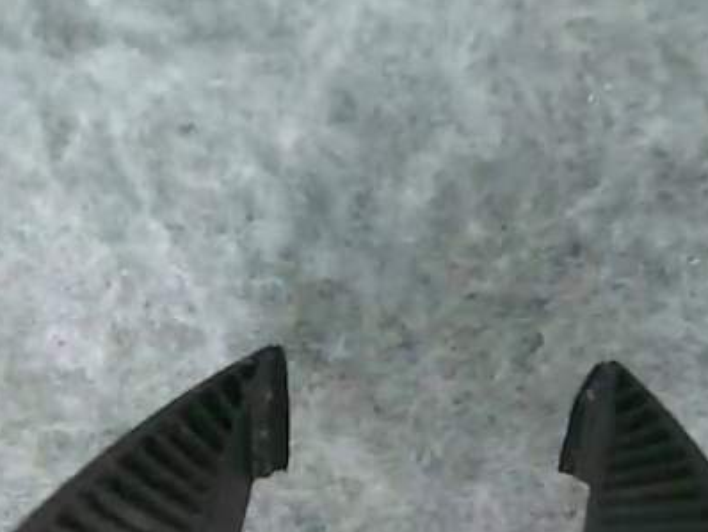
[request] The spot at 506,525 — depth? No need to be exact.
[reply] About 5 in.
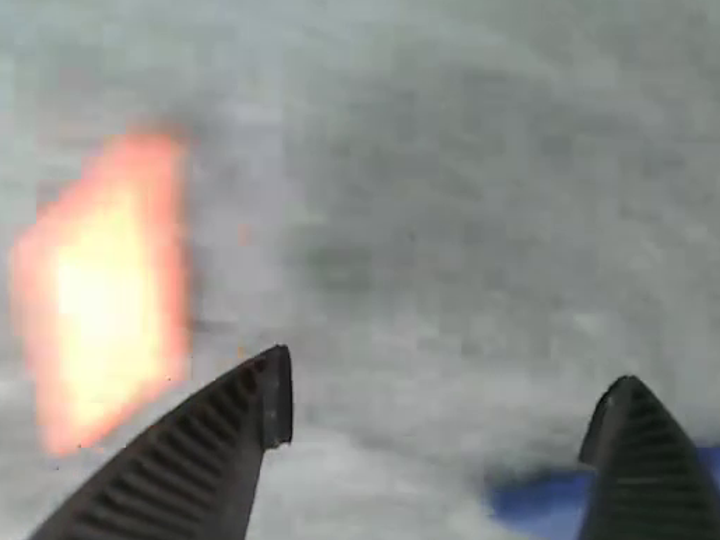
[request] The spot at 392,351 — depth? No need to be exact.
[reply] About 5 in.
